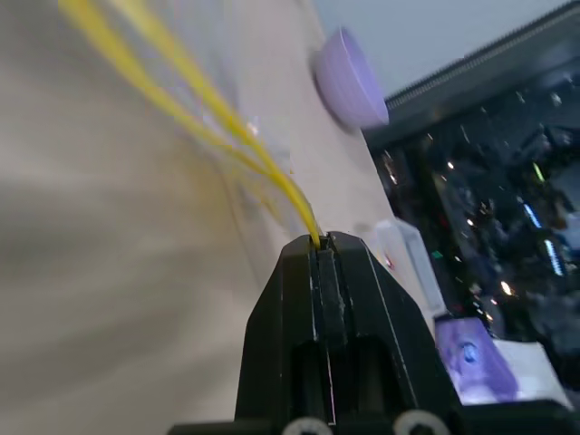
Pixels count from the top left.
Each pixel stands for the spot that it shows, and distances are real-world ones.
How far are the spot at pixel [363, 160] and the spot at pixel [294, 67] from each other?
Answer: ~8.1 inches
depth of the spot at pixel [156, 220]
Answer: ~6.0 inches
Check whether the distance from the camera to the spot at pixel [294, 67] is below 20 inches.
Answer: yes
what is distance of the spot at pixel [187, 334] to the camera
Answer: ~5.7 inches
